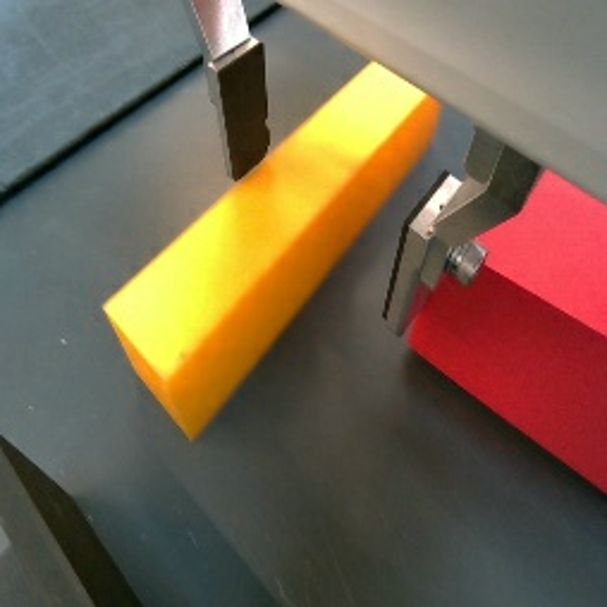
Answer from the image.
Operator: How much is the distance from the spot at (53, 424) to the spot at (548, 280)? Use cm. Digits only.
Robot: 18.6
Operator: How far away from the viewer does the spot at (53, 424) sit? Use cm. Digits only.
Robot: 15.0
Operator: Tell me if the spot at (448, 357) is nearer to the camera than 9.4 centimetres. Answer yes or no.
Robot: no
